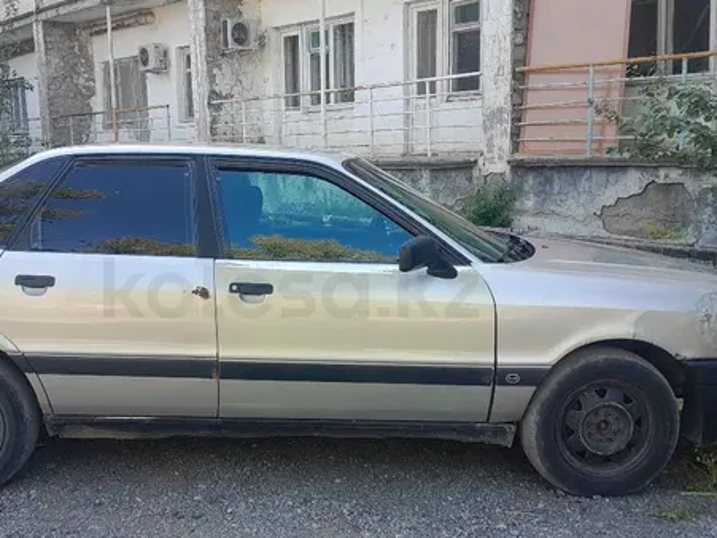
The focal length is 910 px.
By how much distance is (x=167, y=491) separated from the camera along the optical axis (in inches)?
164

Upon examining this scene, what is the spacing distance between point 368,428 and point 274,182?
4.00ft

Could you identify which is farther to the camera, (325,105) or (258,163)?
(325,105)

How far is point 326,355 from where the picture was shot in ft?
13.2

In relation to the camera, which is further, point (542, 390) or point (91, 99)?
point (91, 99)

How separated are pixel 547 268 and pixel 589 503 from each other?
106 centimetres

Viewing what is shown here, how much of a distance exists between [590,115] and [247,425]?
6198 millimetres

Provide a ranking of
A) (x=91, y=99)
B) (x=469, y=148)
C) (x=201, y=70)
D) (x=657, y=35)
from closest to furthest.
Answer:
(x=657, y=35) → (x=469, y=148) → (x=201, y=70) → (x=91, y=99)

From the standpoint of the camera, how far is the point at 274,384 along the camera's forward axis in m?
4.06

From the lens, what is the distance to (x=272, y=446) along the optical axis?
15.6 ft

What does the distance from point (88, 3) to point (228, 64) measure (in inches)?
154

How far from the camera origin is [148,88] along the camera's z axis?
17367mm

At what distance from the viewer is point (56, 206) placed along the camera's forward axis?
4178 mm

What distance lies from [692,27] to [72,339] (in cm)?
804

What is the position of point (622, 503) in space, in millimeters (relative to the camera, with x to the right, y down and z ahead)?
(1160, 1035, 4096)

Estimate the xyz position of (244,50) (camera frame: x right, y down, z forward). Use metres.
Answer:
(-1.84, -3.51, 14.63)

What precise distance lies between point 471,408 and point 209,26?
1140 centimetres

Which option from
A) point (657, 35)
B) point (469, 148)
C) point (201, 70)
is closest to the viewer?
point (657, 35)

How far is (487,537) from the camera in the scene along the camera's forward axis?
3757 mm

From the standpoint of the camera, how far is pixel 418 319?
403cm

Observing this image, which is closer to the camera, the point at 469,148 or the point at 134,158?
the point at 134,158

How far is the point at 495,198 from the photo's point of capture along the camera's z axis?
9957mm

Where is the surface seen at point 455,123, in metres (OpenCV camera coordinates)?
(1.26, -1.90, 12.10)
